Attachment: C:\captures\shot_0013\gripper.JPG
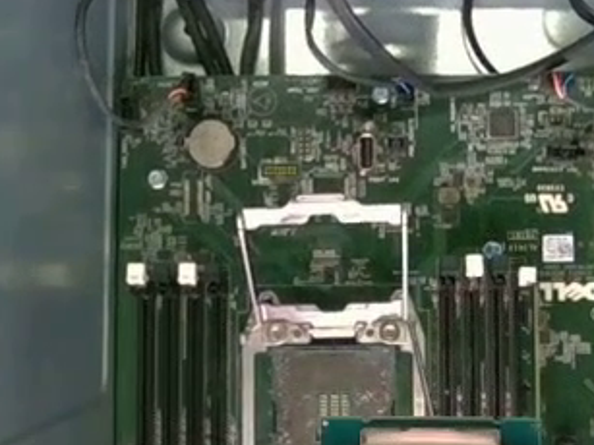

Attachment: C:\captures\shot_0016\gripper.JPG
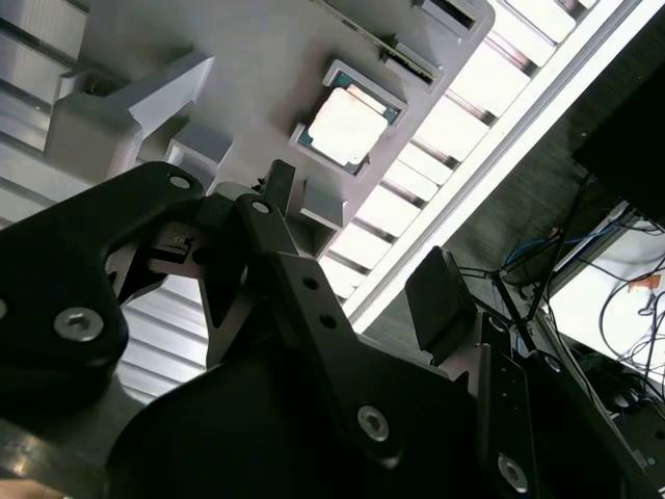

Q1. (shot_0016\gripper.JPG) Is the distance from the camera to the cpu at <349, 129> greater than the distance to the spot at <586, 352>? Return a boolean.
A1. False

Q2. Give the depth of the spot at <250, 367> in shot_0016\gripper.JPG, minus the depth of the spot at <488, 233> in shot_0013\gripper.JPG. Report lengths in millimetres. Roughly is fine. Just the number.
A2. -246

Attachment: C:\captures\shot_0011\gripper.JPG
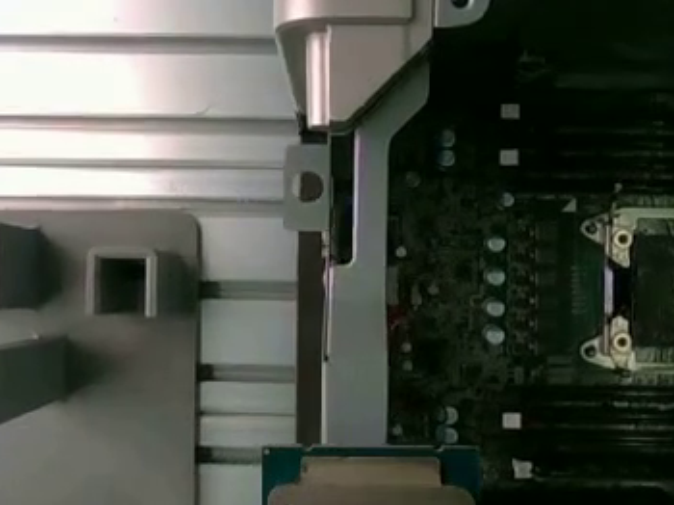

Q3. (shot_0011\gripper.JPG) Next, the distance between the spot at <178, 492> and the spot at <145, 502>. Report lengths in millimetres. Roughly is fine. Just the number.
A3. 16

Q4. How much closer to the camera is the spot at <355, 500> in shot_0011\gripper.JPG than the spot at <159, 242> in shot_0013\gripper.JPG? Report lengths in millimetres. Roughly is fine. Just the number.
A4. 176

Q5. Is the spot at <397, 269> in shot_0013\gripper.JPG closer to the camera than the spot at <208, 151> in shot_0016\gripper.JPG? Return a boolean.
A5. False

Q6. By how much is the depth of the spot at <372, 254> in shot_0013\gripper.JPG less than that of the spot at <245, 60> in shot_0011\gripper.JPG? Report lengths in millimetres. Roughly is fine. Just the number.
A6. 53

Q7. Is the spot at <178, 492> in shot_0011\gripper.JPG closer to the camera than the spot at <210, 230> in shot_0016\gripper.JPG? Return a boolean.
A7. False

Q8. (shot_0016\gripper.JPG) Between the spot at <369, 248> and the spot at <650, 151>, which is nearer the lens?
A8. spot at <369, 248>

